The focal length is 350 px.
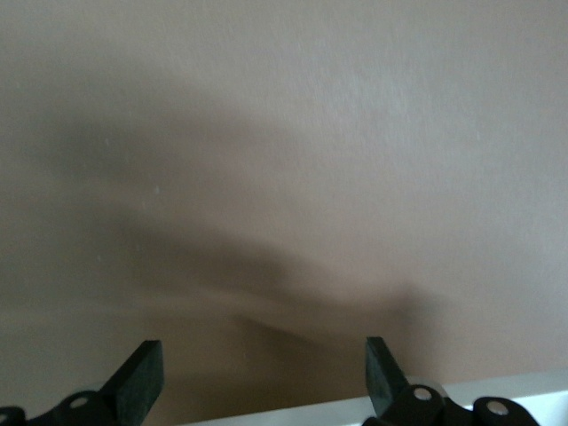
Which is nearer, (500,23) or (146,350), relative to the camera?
(146,350)

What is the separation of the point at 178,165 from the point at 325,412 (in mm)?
134

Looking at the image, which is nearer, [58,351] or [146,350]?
[146,350]

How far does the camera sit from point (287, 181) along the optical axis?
0.183 metres

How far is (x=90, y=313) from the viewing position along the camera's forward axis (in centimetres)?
19.7

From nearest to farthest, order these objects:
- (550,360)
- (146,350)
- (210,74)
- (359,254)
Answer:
(146,350) < (210,74) < (359,254) < (550,360)

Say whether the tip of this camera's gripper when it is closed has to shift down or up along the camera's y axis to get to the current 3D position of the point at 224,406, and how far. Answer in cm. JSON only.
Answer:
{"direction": "down", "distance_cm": 6.3}

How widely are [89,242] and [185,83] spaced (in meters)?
0.099

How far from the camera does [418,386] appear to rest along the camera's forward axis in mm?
108

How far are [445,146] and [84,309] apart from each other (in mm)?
221

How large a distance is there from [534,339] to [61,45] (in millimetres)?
322

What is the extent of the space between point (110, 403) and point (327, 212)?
0.128 m

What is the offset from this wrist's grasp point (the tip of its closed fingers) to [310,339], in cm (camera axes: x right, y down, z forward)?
(2.5, 1.5, 5.1)

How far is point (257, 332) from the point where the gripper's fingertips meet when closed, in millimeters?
47

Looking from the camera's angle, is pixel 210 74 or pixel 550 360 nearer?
pixel 210 74

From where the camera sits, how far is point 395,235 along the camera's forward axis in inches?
7.77

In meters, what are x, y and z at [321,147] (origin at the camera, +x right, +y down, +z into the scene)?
(0.018, -0.036, 0.178)

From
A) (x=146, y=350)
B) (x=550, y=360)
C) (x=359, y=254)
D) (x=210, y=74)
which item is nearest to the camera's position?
(x=146, y=350)

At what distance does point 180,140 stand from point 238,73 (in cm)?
4.3

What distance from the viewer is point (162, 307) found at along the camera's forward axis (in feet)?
0.655

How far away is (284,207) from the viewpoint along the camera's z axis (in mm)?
187

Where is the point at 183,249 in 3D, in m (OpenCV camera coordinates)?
(-0.057, 0.018, 0.190)

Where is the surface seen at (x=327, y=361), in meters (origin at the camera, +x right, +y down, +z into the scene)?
(0.026, 0.093, 0.221)

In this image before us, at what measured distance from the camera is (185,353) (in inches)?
8.30

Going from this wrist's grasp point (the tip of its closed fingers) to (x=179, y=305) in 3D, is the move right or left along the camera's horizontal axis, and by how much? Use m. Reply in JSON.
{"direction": "left", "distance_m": 0.052}

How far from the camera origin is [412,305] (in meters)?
0.213

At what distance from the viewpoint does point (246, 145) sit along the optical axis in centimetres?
17.5
